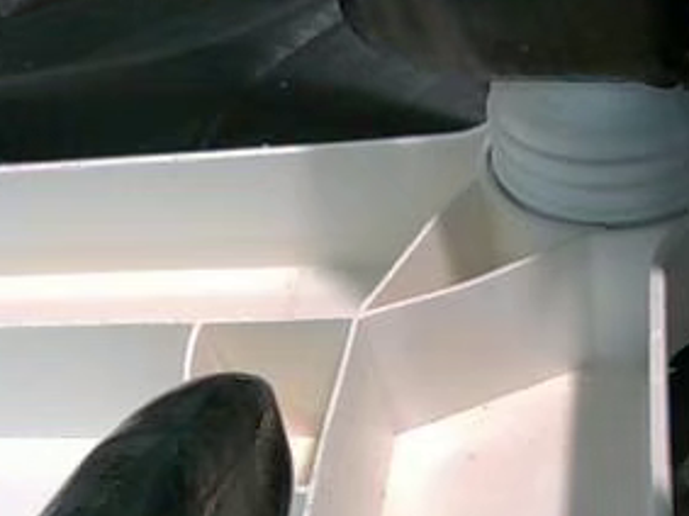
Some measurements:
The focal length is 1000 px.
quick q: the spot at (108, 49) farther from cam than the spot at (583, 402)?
Yep.
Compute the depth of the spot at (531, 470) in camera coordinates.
Roughly 17 centimetres.
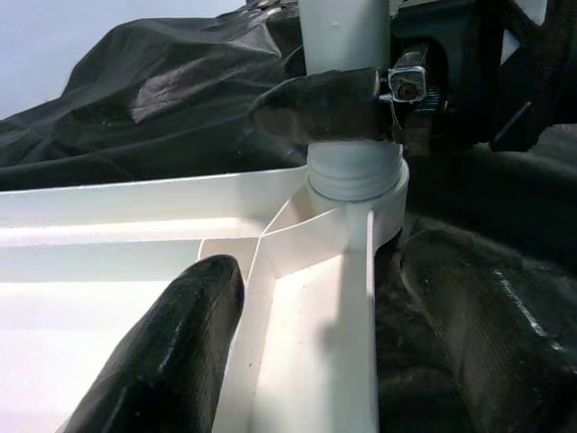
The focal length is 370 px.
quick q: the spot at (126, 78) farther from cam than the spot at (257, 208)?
Yep.
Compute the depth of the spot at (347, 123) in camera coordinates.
Roughly 13 centimetres.
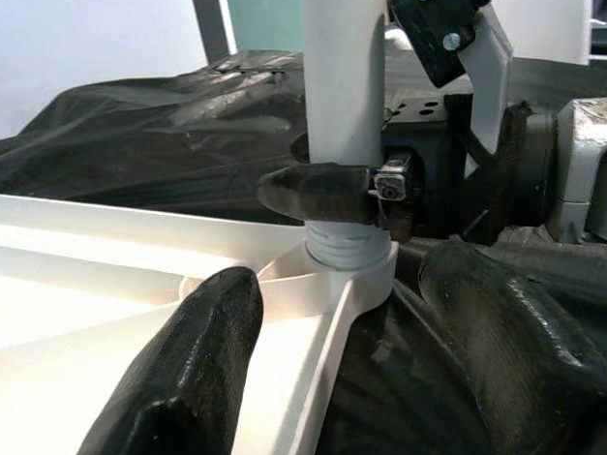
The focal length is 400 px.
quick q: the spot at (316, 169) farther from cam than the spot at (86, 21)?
Nope.
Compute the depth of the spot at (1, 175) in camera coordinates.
Roughly 36 centimetres.
